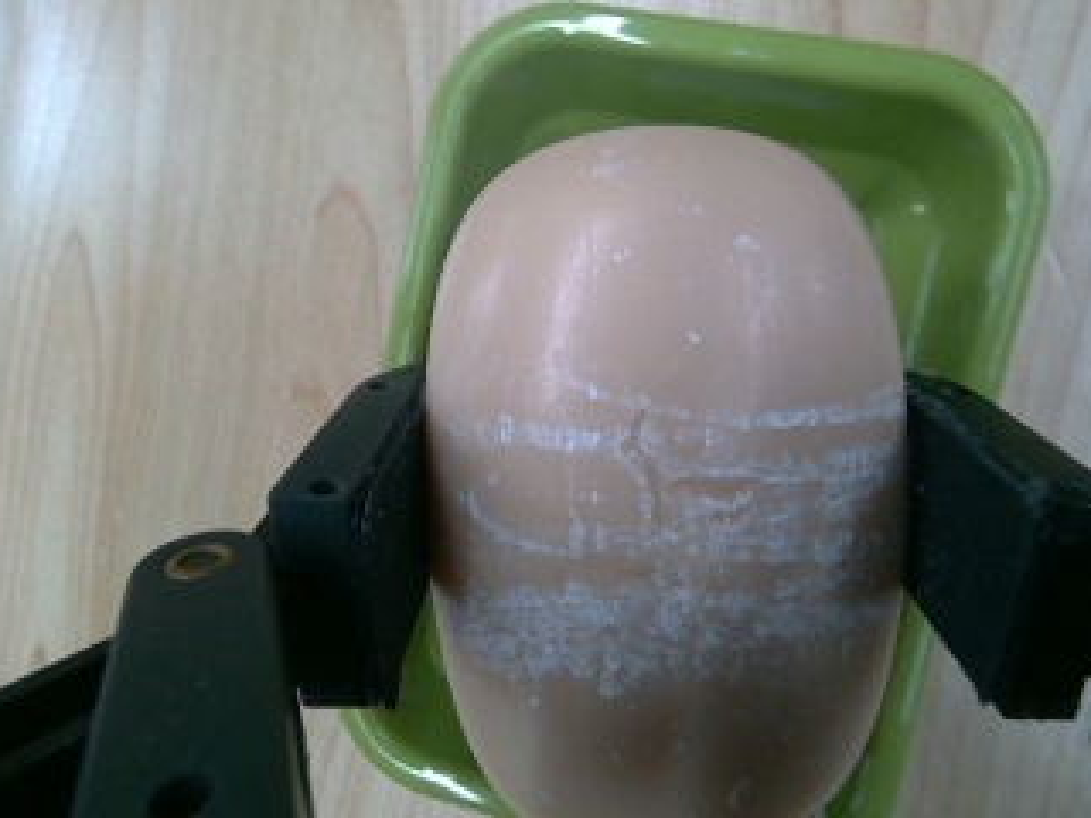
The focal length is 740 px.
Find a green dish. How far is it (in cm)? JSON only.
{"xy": [901, 117], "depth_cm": 10.8}
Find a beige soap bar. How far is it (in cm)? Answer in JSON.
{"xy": [666, 386], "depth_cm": 6.7}
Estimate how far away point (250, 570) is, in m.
0.07
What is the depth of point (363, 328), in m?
0.16
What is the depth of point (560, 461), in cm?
6.8
